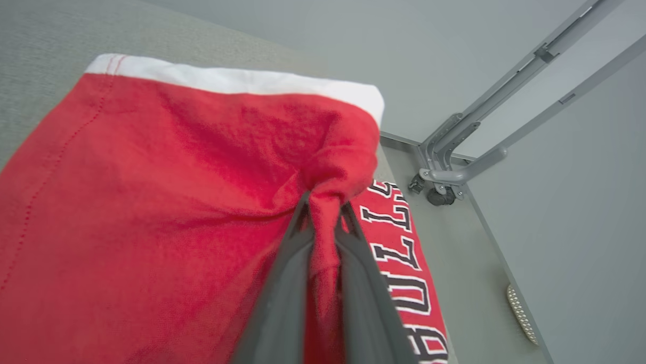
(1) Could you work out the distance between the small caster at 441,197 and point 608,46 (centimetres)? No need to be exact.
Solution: 59
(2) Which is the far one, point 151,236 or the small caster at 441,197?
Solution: small caster at 441,197
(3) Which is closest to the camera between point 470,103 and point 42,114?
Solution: point 42,114
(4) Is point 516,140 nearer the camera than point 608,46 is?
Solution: No.
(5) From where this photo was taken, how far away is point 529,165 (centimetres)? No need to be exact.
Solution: 79
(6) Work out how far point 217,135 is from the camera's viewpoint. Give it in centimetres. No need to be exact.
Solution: 11
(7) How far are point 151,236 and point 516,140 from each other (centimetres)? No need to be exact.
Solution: 102
